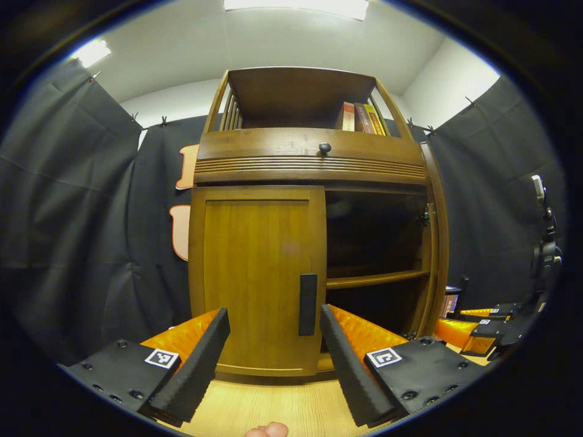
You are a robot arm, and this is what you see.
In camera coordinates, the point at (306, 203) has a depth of 380 mm.
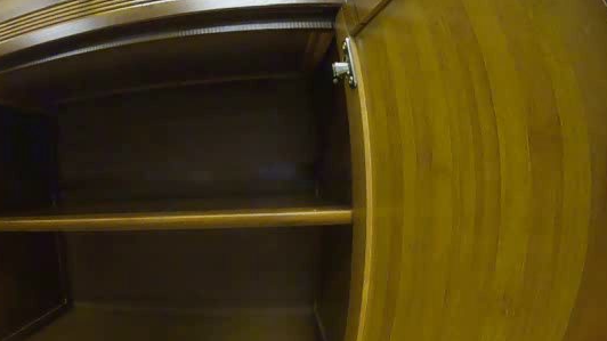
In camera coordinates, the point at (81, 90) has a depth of 541 mm.
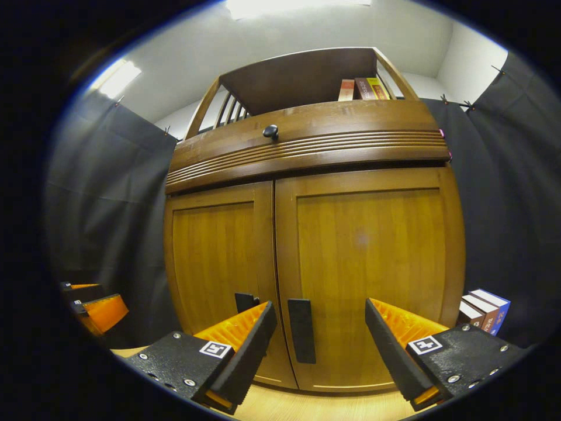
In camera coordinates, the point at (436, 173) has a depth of 200 mm.
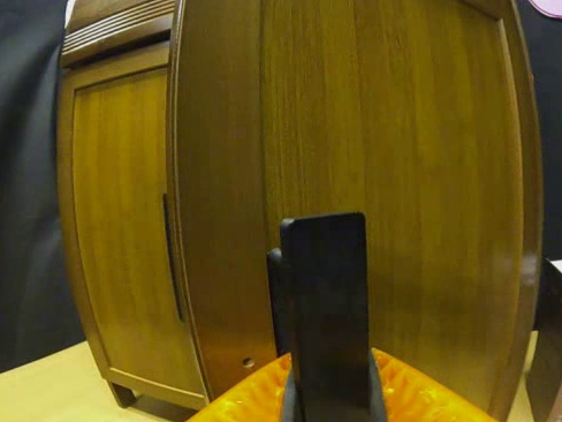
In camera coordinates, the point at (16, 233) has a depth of 1081 mm.
